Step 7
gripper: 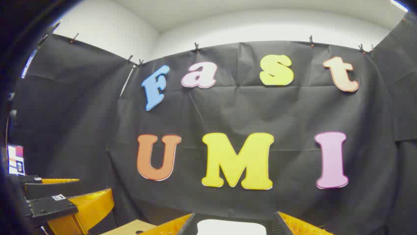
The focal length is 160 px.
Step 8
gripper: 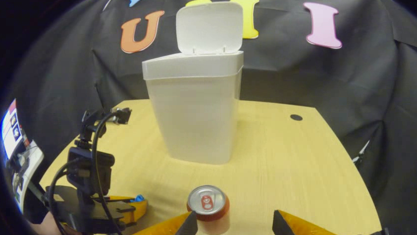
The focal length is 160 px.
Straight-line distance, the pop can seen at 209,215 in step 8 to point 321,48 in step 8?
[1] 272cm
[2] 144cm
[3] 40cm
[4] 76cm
4
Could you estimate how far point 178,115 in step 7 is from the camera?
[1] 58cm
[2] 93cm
2
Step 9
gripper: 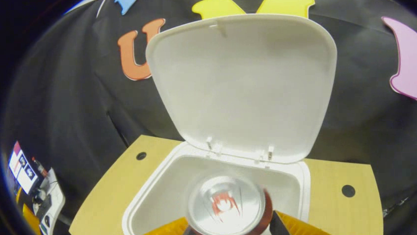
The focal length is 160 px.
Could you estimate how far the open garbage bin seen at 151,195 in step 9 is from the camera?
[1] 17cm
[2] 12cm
1
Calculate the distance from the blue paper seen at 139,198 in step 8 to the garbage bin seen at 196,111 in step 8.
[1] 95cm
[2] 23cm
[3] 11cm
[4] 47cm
2
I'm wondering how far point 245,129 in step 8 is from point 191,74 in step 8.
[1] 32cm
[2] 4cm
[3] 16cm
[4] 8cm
1
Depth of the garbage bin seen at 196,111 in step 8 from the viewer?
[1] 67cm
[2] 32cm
2
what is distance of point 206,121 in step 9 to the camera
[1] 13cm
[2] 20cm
2
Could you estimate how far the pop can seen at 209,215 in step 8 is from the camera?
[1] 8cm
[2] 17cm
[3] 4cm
2
